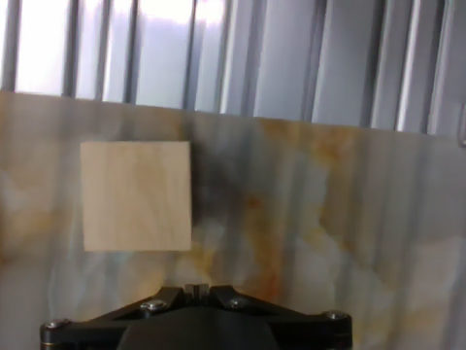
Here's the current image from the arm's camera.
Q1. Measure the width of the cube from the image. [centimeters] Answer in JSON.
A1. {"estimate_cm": 6.0}

